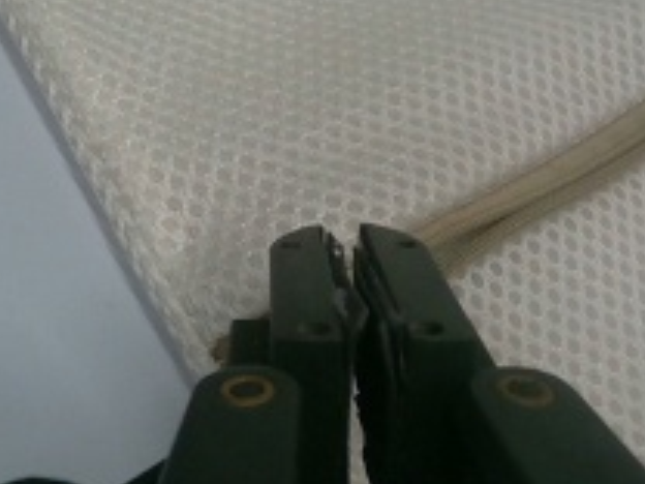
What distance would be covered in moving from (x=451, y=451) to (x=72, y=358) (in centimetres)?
7.6

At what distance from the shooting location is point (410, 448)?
7.2cm

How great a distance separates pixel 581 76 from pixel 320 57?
0.058 meters

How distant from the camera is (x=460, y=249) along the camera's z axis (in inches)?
5.07

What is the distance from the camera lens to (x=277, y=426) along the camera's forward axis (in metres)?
0.062

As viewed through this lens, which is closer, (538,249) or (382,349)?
(382,349)

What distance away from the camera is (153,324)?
122mm

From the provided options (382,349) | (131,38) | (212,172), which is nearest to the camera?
(382,349)

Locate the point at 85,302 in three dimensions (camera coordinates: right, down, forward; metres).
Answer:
(-0.045, 0.011, 0.124)

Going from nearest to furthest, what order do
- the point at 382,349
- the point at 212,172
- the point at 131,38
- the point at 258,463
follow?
the point at 258,463 → the point at 382,349 → the point at 212,172 → the point at 131,38

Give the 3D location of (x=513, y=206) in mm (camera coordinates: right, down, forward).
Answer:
(38, -7, 137)

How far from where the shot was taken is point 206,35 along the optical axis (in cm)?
14.4

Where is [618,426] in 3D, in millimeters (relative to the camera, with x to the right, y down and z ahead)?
(48, 30, 112)

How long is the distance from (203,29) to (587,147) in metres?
0.086

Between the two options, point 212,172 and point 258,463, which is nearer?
point 258,463

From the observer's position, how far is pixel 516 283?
13.1cm

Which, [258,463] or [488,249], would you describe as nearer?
[258,463]

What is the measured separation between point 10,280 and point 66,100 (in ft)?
0.124

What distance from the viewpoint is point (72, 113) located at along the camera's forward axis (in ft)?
0.435

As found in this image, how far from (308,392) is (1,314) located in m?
0.075

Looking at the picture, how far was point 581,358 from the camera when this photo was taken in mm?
123

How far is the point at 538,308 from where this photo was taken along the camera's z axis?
5.10 inches

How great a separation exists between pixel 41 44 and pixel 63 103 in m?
0.015
